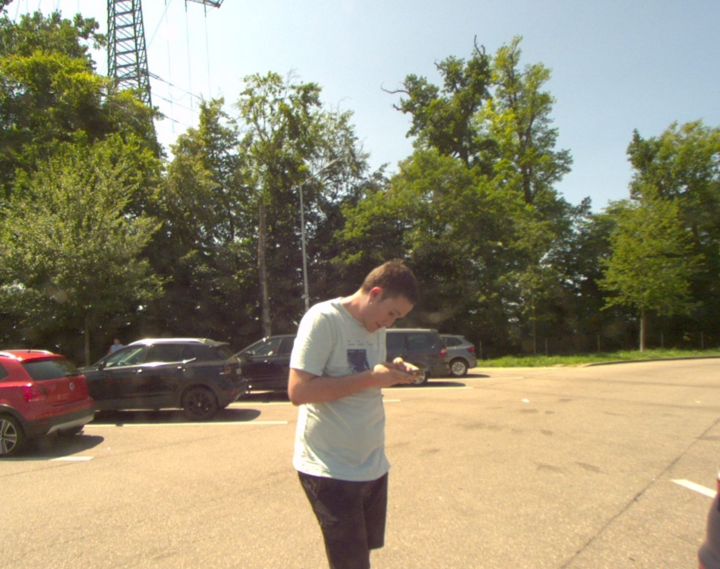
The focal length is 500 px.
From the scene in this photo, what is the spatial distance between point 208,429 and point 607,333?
1318 inches

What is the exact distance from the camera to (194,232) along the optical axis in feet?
80.0

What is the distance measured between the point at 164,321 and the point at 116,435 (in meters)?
14.6

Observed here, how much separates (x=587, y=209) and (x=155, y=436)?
40600mm

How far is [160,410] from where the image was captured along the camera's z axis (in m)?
8.90

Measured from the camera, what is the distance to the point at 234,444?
7500 millimetres

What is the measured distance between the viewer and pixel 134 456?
6795 millimetres

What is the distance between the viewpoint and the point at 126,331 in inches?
814

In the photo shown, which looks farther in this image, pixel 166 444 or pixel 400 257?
pixel 400 257

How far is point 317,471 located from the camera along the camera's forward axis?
190 cm

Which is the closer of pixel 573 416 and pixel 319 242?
pixel 573 416

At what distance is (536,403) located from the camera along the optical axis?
11636 mm

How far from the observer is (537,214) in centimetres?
3601

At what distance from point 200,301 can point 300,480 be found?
25761 millimetres

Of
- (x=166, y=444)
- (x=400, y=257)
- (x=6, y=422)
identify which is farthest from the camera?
(x=400, y=257)

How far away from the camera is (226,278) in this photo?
2237 cm

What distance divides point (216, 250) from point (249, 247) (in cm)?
388

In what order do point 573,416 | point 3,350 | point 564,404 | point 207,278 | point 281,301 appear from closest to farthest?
point 573,416 < point 564,404 < point 3,350 < point 207,278 < point 281,301

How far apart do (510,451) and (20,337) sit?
67.5 ft

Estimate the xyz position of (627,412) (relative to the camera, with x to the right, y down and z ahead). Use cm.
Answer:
(515, 254, 1017)

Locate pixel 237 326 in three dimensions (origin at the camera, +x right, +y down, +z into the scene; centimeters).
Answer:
(-635, 214, 2486)

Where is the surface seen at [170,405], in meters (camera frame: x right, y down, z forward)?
(-3.62, 2.28, 8.91)

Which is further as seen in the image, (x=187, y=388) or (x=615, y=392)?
(x=615, y=392)
